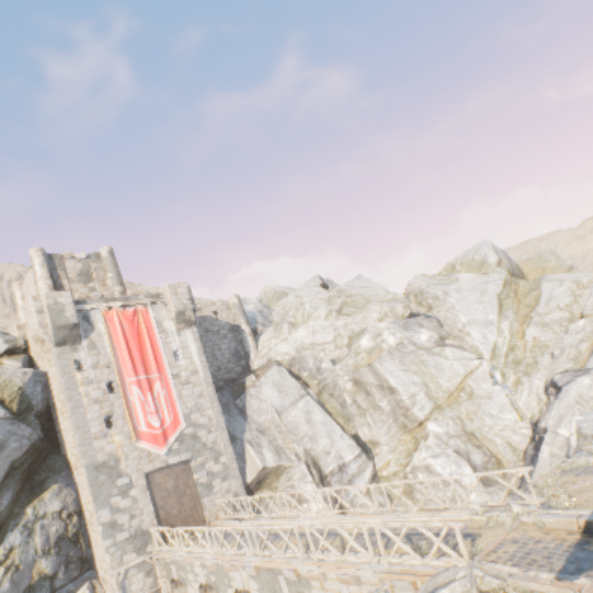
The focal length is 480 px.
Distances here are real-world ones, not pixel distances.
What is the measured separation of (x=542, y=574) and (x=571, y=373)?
66.4 ft

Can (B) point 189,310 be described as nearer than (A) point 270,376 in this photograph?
Yes

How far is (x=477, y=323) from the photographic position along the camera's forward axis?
1307 inches

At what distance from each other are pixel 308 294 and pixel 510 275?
50.4 ft

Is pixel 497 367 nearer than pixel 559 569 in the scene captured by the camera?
No

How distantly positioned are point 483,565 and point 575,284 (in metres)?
27.5

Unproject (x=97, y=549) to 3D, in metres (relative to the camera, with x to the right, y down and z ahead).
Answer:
(-10.37, 13.22, 23.05)

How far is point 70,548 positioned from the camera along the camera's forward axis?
22.5 m

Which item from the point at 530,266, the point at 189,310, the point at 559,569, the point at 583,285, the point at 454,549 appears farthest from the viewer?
the point at 530,266

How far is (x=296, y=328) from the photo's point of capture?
3752 centimetres

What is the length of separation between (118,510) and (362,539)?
13.9 m

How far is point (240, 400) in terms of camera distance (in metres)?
33.3

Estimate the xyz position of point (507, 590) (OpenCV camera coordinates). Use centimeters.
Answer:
(441, 623, 993)

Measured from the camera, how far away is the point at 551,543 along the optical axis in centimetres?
1249

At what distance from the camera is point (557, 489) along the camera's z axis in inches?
628

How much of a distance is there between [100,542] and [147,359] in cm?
1011

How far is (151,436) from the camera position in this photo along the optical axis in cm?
2586

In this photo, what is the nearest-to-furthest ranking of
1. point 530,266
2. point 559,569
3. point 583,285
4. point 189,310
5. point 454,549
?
point 559,569 < point 454,549 < point 189,310 < point 583,285 < point 530,266

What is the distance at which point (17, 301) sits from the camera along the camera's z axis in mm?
34294

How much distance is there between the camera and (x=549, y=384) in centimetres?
2918

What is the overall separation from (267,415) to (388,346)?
9.86 m

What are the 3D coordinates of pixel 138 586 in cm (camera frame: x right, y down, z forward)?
(-808, 1480, 2256)

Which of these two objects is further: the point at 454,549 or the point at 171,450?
the point at 171,450
